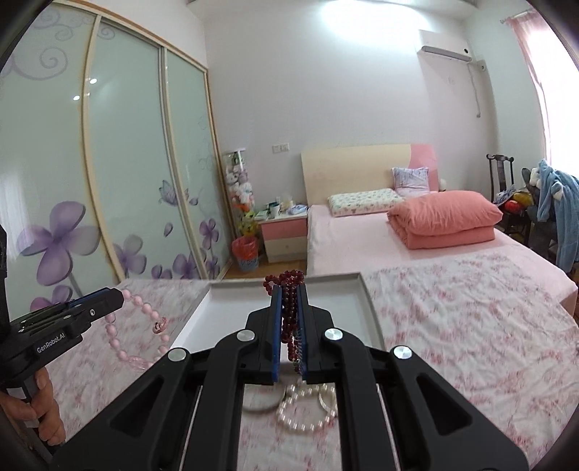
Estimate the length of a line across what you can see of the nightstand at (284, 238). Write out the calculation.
True size ≈ 46.6 cm
Endpoints: (282, 214), (287, 260)
Apparent size = √((287 - 282)² + (260 - 214)²) = 46 px
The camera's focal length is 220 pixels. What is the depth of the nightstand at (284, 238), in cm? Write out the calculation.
Distance from the camera = focal length × true size / apparent size = 220 × 46.6 / 46 = 222.9 cm
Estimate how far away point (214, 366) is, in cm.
6.1
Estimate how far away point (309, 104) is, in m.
2.03
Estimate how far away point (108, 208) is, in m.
0.89
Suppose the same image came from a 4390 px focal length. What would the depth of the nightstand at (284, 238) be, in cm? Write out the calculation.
Distance from the camera = focal length × true size / apparent size = 4390 × 46.6 / 46 = 4447.3 cm
